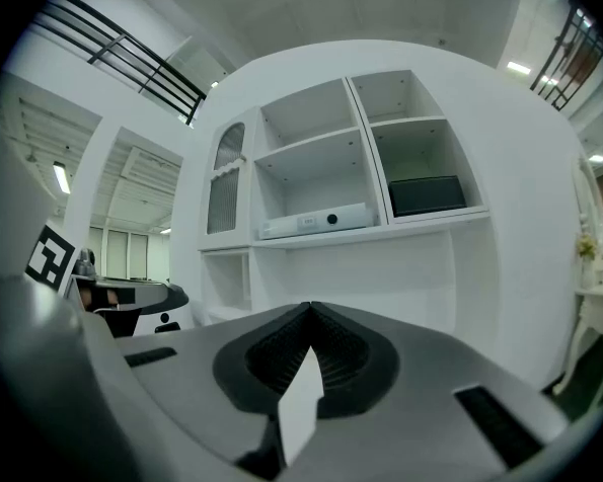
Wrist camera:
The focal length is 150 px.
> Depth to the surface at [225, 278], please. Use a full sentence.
The scene depth at the surface at [225, 278] is 687 millimeters.
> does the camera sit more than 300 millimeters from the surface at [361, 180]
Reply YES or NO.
YES.
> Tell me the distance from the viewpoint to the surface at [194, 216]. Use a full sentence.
From where the picture was taken, the surface at [194, 216] is about 1107 millimeters away.
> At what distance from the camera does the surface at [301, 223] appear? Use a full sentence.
The depth of the surface at [301, 223] is 417 millimeters.
